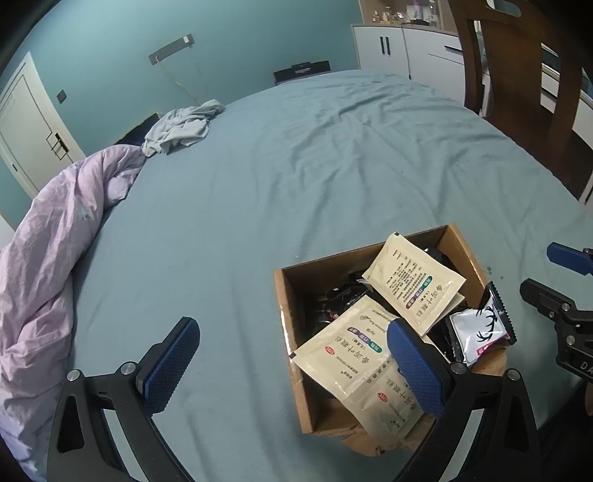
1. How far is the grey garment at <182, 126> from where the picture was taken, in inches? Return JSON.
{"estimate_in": 24.0}
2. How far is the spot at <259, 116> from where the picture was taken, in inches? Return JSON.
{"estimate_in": 23.4}
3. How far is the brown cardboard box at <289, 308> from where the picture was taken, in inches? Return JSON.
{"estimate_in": 6.7}
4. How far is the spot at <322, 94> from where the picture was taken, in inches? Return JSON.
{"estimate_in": 23.6}
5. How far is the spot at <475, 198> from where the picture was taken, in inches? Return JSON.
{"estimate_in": 10.6}
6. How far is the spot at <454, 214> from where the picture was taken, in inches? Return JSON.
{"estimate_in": 10.4}
